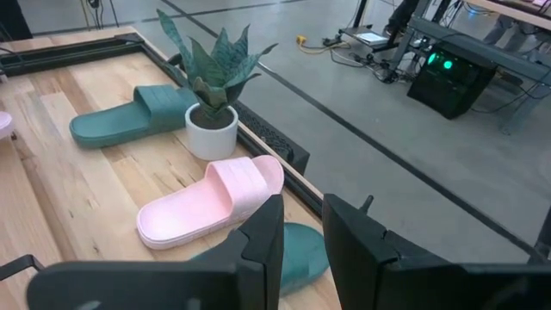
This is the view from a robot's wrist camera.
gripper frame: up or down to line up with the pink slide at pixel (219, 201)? down
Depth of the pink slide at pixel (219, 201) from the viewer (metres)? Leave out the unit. 0.438
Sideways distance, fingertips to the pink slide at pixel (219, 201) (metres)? left: 0.101
